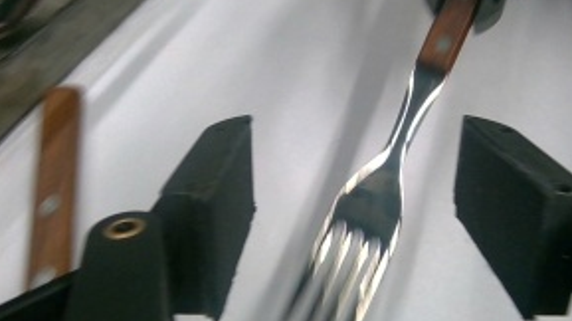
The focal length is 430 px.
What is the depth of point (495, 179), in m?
0.083
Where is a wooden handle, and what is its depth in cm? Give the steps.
Position in the image: (50, 260)
Endpoints: (35, 186), (75, 190)
Size in the image = √((75 − 35)² + (190 − 186)²) = 40 px
Real size ≈ 1.5 cm
Distance from the camera = focal length × real size ÷ size in the image = 430 × 1.5 ÷ 40 = 16.1 cm
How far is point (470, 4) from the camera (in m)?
0.171
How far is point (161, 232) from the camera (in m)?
0.066
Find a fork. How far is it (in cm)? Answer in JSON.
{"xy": [327, 284], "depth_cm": 15.6}
